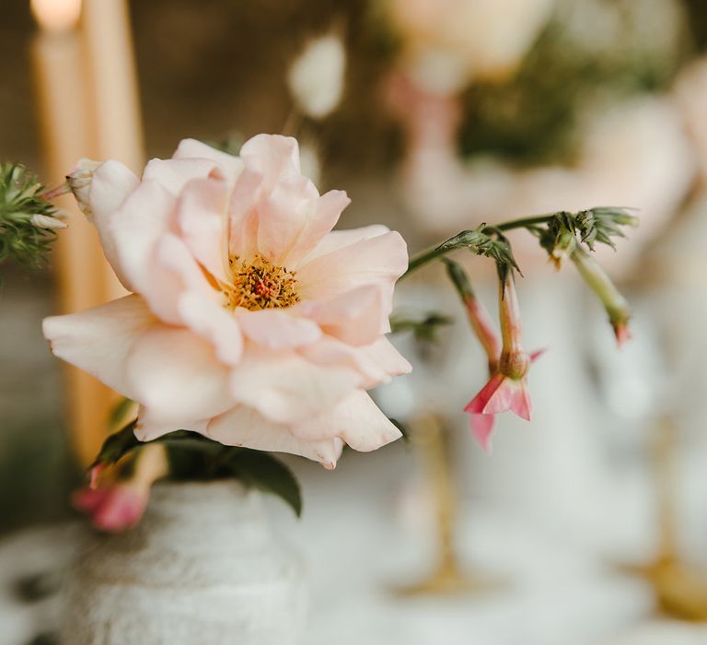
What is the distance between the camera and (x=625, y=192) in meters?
0.63

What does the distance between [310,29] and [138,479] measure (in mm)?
455

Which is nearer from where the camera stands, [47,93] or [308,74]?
[308,74]

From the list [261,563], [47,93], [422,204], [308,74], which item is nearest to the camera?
[261,563]

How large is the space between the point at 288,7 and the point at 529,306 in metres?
0.38

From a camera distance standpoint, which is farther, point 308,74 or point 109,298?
point 109,298

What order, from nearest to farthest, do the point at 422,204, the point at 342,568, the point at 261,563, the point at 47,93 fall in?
the point at 261,563 → the point at 47,93 → the point at 342,568 → the point at 422,204

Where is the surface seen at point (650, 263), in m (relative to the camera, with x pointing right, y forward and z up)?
(0.30, 0.72, 0.06)

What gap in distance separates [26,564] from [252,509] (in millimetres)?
270

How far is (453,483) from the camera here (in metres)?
0.70

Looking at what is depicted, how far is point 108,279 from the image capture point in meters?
0.43

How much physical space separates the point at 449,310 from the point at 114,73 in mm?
328

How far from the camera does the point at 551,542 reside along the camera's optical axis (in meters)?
0.64

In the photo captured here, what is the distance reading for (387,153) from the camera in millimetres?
776

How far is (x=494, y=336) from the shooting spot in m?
0.25

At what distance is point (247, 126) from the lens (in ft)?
2.25

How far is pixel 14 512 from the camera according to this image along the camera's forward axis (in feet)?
1.72

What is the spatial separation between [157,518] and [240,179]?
0.14 m

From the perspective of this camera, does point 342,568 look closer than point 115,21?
No

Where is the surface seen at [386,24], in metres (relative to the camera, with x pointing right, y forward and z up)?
(0.03, 0.67, 0.28)

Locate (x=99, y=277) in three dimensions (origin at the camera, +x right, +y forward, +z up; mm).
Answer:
(-156, 436, 28)

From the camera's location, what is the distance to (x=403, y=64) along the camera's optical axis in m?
0.68

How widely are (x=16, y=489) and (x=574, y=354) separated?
0.49 meters
